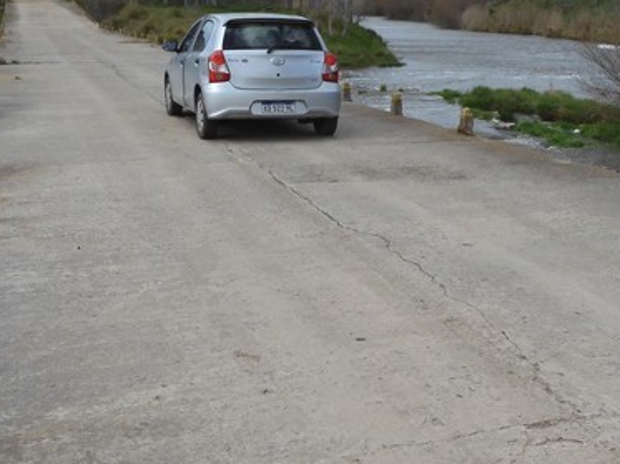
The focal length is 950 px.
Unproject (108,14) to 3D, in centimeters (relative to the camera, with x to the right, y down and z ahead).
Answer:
(-1281, -1388, 6025)

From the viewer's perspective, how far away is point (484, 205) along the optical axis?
8.50 meters

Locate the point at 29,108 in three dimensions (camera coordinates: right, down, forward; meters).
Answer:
(-4.77, -2.10, 16.21)

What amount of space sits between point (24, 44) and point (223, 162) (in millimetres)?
30375

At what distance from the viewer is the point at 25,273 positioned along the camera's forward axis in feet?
21.2

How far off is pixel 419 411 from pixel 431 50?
4410 cm

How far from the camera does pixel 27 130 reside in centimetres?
1351

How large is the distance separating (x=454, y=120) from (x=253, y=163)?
9.06 metres

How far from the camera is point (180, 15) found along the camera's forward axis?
49371mm

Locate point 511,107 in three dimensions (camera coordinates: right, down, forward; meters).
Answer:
(4.33, -2.69, 20.35)

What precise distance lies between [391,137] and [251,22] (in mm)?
2451

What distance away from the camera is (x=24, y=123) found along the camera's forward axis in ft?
46.8

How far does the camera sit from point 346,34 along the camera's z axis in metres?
43.7

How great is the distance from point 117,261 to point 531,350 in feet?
10.1

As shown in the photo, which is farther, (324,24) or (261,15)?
(324,24)

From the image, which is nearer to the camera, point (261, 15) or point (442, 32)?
point (261, 15)

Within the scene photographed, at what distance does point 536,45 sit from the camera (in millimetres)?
50534

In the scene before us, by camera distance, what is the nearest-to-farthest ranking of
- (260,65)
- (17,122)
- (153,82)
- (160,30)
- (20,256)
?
1. (20,256)
2. (260,65)
3. (17,122)
4. (153,82)
5. (160,30)

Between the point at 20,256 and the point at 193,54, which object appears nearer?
the point at 20,256

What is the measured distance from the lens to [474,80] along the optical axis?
29.2 m

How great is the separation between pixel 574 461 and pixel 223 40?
9.31 meters

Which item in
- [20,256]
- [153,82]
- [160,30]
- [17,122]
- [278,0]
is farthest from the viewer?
[278,0]

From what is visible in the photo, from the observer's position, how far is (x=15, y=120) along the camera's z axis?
14.7 meters
